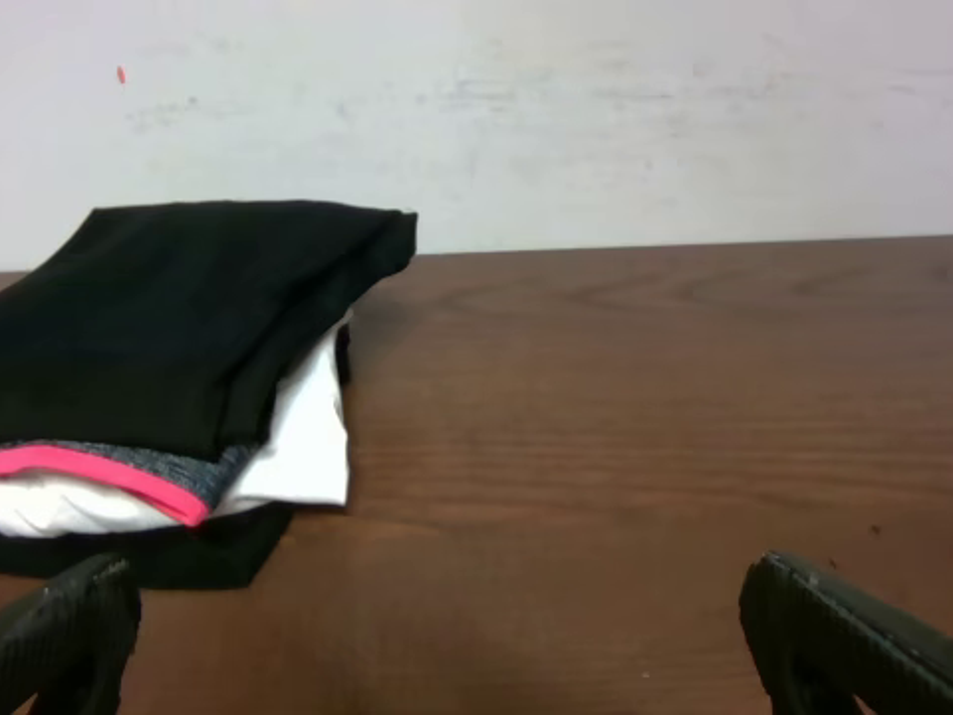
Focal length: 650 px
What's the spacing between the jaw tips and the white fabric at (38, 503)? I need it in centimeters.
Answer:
26.4 cm, roughly.
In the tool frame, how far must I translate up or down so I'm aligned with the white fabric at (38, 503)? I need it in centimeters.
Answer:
The gripper should go 11.1 cm down.
